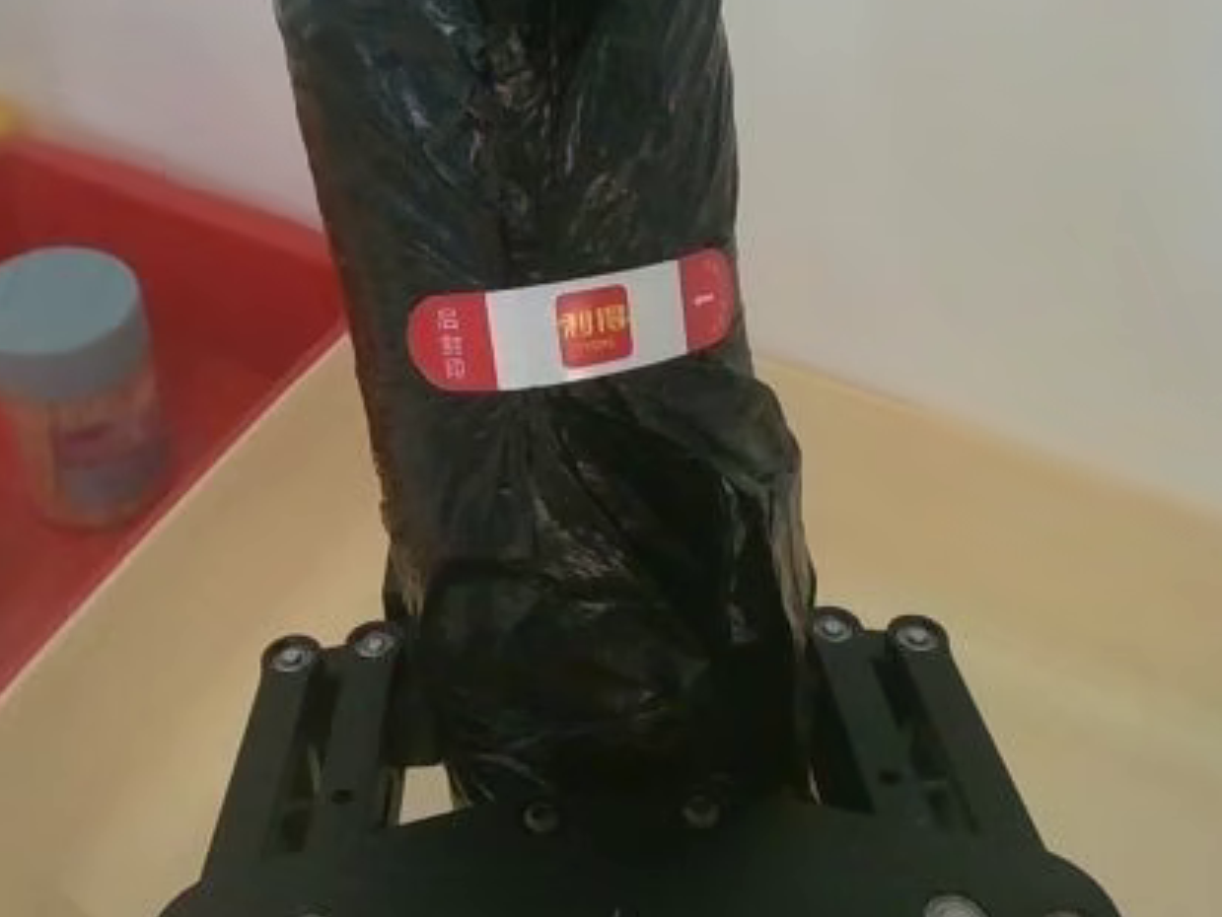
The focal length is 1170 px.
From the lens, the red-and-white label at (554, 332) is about 11.2 cm away.
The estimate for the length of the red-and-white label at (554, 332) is 3.3 cm.
